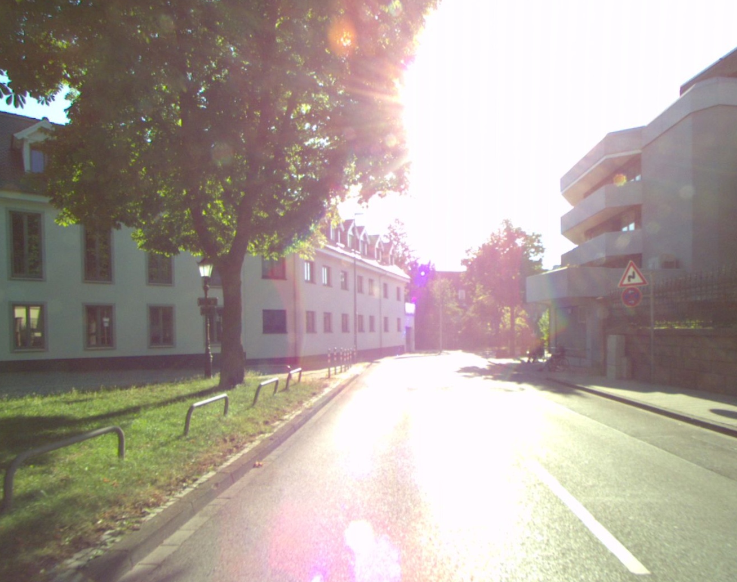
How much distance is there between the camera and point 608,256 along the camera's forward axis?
30.1m

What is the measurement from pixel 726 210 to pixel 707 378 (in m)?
14.7

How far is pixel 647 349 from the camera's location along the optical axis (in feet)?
48.5

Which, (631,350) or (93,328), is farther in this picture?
(93,328)

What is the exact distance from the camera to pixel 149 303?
79.1 ft

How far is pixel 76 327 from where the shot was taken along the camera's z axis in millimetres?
22461

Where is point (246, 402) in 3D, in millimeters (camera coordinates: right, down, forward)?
(-2647, 2479, 11311)

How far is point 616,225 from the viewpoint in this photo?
31590 millimetres

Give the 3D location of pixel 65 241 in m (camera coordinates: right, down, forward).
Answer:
(-12.48, -1.91, 22.53)

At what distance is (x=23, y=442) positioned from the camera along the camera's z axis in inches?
277

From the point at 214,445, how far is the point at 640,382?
1303cm

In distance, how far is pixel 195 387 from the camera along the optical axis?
46.4 ft

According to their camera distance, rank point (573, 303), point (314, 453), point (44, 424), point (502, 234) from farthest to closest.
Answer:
1. point (502, 234)
2. point (573, 303)
3. point (44, 424)
4. point (314, 453)

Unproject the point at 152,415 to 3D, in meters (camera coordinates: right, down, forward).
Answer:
(-3.90, 2.30, 9.45)

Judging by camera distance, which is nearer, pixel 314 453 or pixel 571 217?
pixel 314 453

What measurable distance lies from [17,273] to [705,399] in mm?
24175

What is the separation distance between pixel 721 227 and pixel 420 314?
41.6 metres

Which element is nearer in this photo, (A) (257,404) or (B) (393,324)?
(A) (257,404)

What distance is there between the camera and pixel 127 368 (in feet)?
76.6

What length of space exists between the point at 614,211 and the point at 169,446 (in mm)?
30304

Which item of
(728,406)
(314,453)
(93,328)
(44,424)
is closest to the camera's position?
(314,453)

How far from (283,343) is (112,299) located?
8.19m

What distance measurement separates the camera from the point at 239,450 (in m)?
6.90
